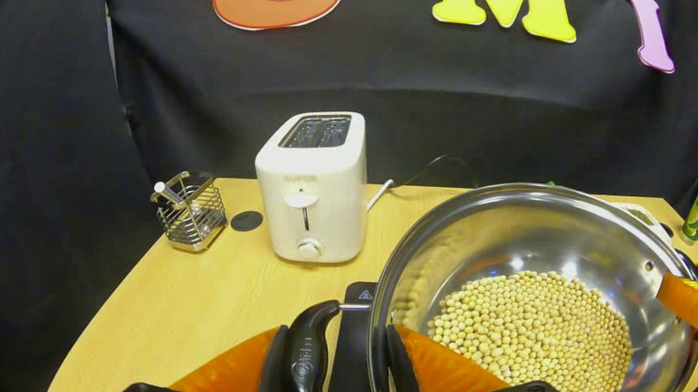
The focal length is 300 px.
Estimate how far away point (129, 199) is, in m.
0.568
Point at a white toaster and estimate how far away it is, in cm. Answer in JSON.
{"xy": [314, 154], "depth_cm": 31.5}
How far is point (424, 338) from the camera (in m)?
0.120
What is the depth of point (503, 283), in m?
0.210
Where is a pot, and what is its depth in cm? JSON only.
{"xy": [511, 227], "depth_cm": 21.5}
